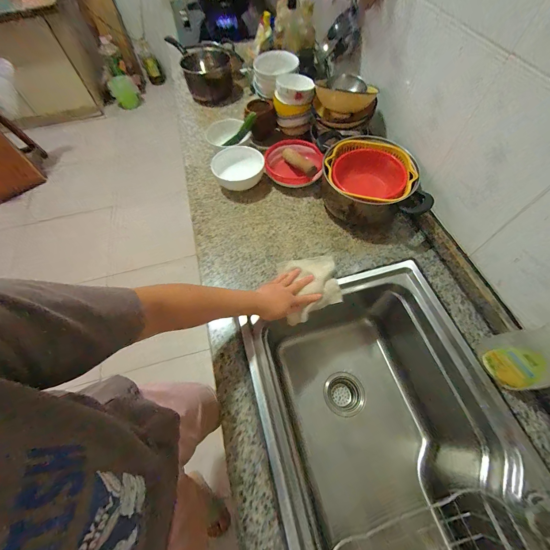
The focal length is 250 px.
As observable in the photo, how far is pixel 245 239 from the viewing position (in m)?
0.692

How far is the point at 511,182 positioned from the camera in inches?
18.99

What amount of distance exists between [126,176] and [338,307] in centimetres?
250.7

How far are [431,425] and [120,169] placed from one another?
2862 mm

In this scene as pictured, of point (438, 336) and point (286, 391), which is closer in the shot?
point (438, 336)

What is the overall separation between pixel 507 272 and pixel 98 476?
0.707 m

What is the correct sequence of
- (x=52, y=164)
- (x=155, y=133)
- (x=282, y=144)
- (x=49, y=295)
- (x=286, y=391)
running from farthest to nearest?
(x=52, y=164)
(x=155, y=133)
(x=282, y=144)
(x=286, y=391)
(x=49, y=295)

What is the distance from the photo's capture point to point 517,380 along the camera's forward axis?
452 mm

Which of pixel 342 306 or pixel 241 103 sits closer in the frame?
pixel 342 306

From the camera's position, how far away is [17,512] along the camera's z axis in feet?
0.515

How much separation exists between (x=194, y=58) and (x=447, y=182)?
1061mm

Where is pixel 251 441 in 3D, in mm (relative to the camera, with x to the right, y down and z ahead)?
(-43, 302, 462)

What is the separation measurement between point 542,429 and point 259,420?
0.517 metres

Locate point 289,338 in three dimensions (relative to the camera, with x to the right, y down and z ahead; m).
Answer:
(0.043, 0.189, 0.763)

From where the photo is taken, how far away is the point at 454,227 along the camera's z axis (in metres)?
0.598

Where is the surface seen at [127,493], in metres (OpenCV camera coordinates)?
(-0.144, 0.214, 0.250)

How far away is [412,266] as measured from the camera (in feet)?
2.009

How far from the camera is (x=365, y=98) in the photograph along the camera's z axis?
68.3cm

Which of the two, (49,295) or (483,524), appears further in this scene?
(483,524)

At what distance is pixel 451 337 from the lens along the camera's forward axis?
0.561 meters

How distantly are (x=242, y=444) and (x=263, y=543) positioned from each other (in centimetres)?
13.5

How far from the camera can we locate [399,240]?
0.666 m

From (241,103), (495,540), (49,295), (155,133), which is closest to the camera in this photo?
(49,295)
